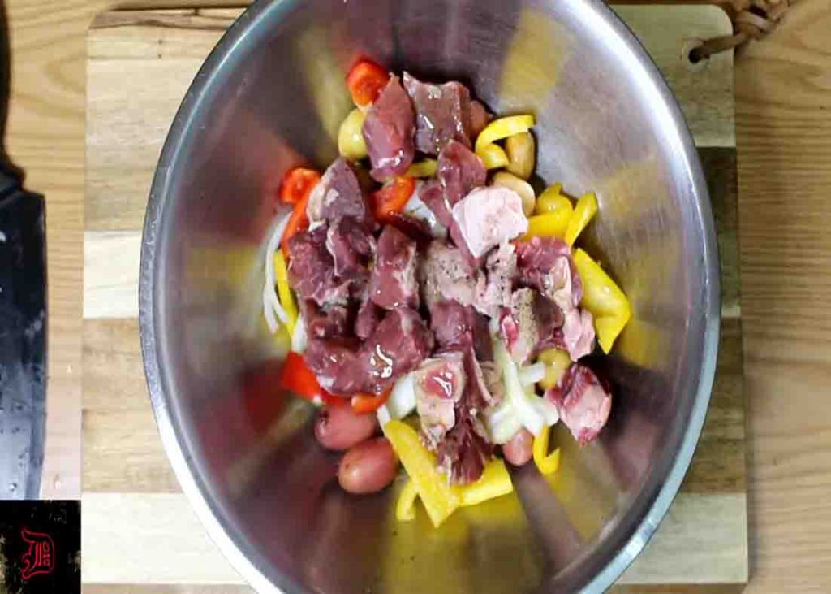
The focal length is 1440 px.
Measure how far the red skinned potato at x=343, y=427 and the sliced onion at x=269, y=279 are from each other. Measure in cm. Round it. 9
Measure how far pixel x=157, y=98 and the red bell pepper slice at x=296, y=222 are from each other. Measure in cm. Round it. 10
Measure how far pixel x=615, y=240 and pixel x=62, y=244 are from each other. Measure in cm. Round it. 30
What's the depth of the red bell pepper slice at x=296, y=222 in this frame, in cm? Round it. 75
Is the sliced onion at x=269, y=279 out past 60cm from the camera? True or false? True
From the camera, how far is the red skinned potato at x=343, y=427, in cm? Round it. 74
